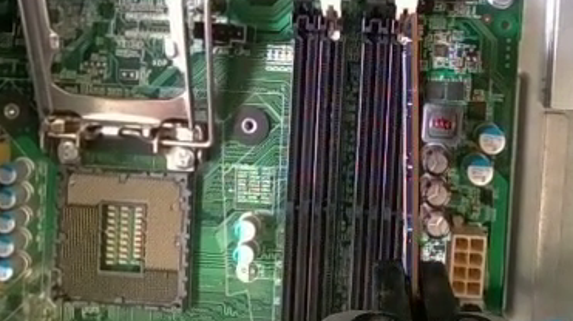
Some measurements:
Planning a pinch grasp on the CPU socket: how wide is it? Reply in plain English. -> I'd estimate 40 mm.
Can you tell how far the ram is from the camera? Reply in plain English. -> It's 179 mm away.
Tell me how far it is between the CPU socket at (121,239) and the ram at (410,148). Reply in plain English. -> It's about 94 mm.
